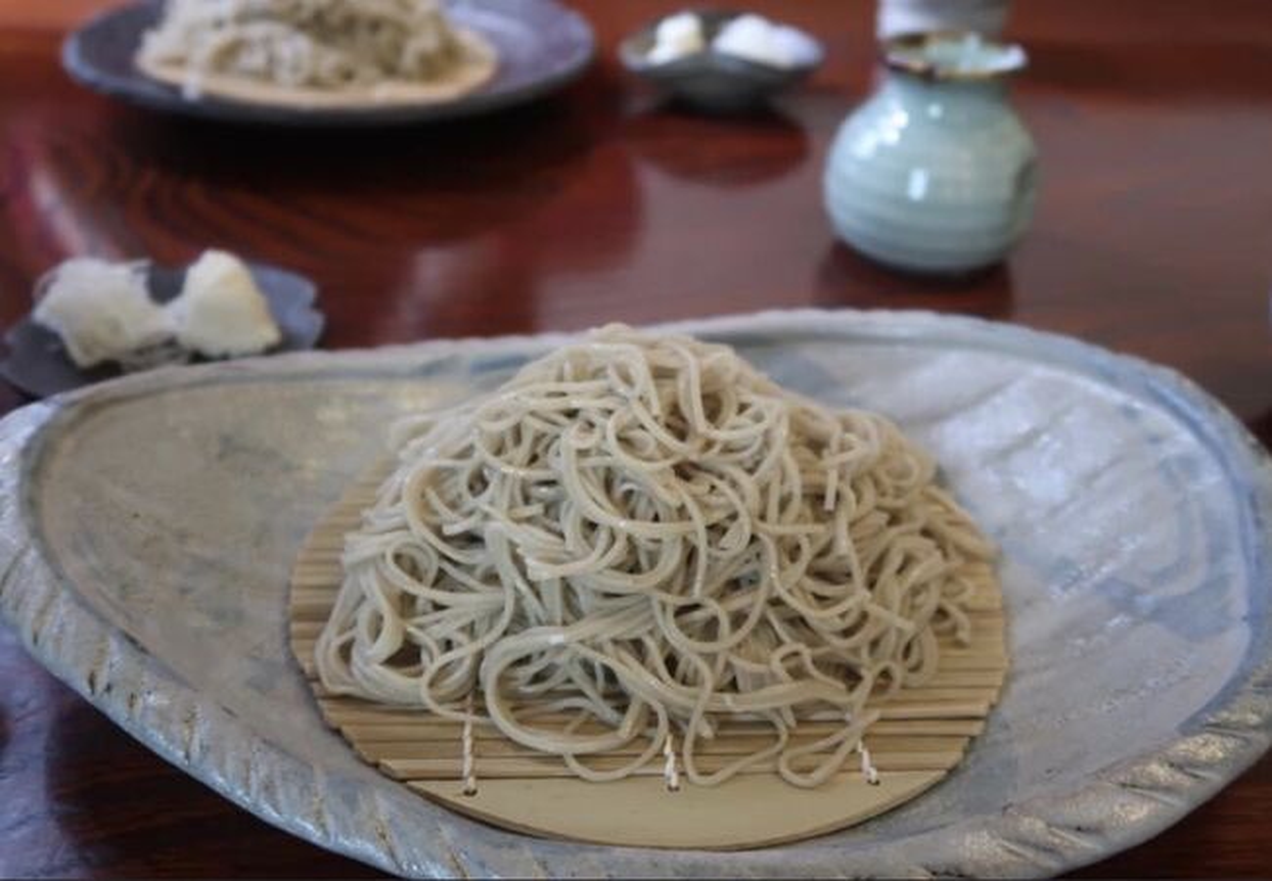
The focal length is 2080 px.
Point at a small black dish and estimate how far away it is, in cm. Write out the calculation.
Pixel: (715, 69)
Edge pixels: (619, 57), (811, 73)
Apparent size = √((811 - 619)² + (73 - 57)²) = 193 px
Actual size ≈ 8.9 cm
Distance from the camera = focal length × actual size / apparent size = 2080 × 8.9 / 193 = 95.9 cm
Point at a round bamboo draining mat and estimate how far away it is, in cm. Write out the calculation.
Pixel: (648, 795)
Edge pixels: (319, 707), (948, 772)
Apparent size = √((948 - 319)² + (772 - 707)²) = 632 px
Actual size ≈ 16.3 cm
Distance from the camera = focal length × actual size / apparent size = 2080 × 16.3 / 632 = 53.6 cm
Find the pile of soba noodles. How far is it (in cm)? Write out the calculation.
Pixel: (652, 562)
Edge pixels: (347, 562), (987, 562)
Apparent size = 987 - 347 = 640 px
Actual size ≈ 17.6 cm
Distance from the camera = focal length × actual size / apparent size = 2080 × 17.6 / 640 = 57.2 cm
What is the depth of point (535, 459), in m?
0.58
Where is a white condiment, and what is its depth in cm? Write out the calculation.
Pixel: (100, 310)
Edge pixels: (40, 290), (169, 333)
Apparent size = √((169 - 40)² + (333 - 290)²) = 136 px
Actual size ≈ 4.5 cm
Distance from the camera = focal length × actual size / apparent size = 2080 × 4.5 / 136 = 68.8 cm
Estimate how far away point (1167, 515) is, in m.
0.59
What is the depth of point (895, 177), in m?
0.78
